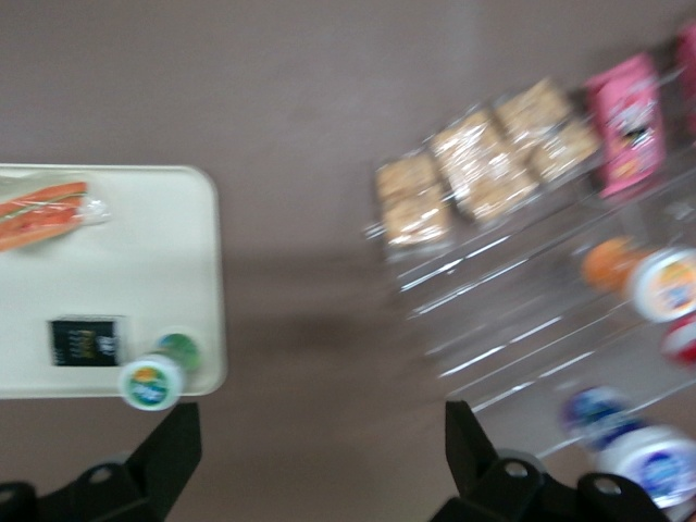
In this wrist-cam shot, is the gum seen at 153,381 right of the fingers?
No.
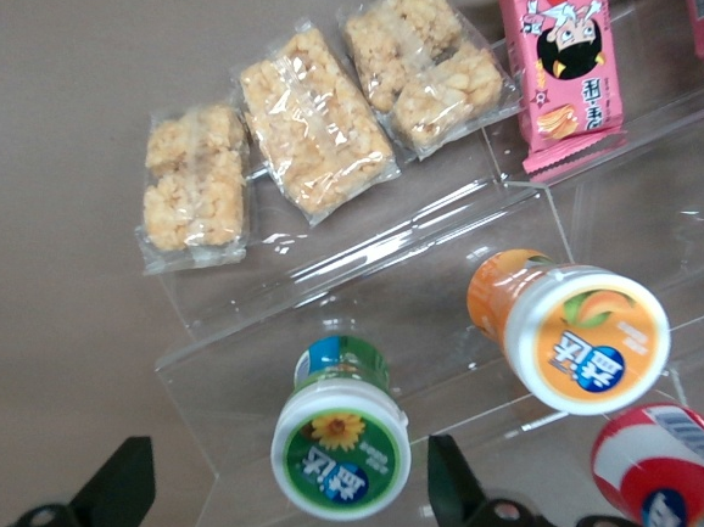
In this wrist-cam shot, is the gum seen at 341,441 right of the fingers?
Yes.
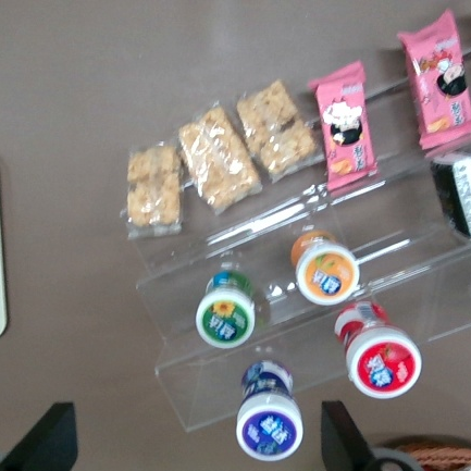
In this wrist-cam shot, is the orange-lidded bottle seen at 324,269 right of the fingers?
Yes.
